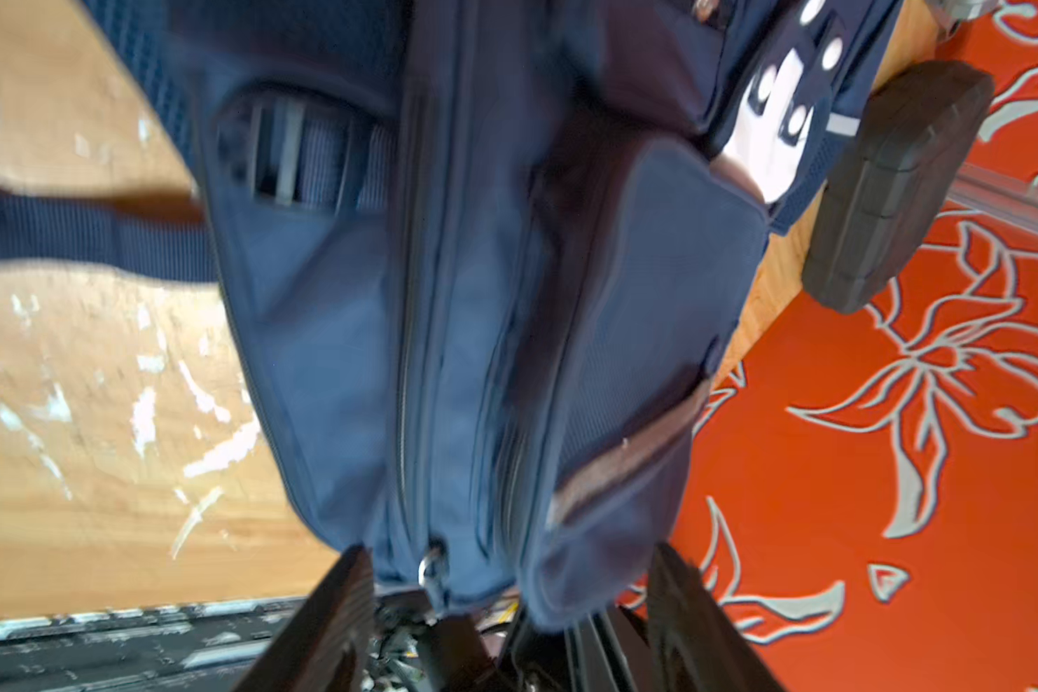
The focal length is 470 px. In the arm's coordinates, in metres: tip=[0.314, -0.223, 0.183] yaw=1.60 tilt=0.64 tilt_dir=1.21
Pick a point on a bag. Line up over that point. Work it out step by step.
Bag: pixel (480, 223)
Spot straight below the gripper: (334, 303)
Error right in the image: about 0.038 m
Error up in the image: about 0.030 m
Image right, in the arm's axes = (cos(yaw), sin(yaw)) = (cos(1.60), sin(1.60)) = (-0.029, 1.000)
Image up, in the arm's axes = (-sin(yaw), cos(yaw)) = (-1.000, -0.029)
Move = error right * image right + error up * image up = 0.038 * (-0.029, 1.000) + 0.030 * (-1.000, -0.029) = (-0.031, 0.037) m
New position = tip + move = (0.314, -0.223) + (-0.031, 0.037) = (0.283, -0.186) m
Length of the move = sqrt((-0.031)^2 + 0.037^2) = 0.048 m
Lined up already (within 0.02 m)? 0.048 >= 0.02, so no
